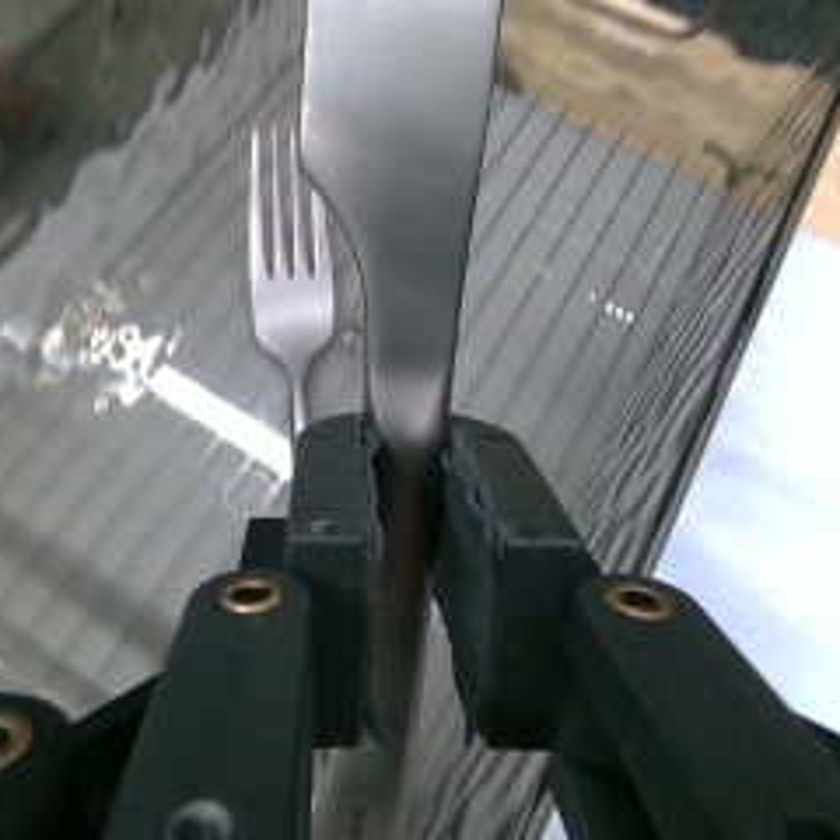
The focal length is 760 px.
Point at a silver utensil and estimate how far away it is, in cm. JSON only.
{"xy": [397, 159], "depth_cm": 8.4}
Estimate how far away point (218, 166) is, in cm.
23.9
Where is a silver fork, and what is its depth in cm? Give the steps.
Position in the image: (295, 295)
Edge pixels: (250, 281), (334, 281)
Apparent size = 334 - 250 = 84 px
True size: about 2.4 cm
Distance = focal length * true size / apparent size = 760 * 2.4 / 84 = 21.7 cm
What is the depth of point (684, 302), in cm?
21.4
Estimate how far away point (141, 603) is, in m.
0.19
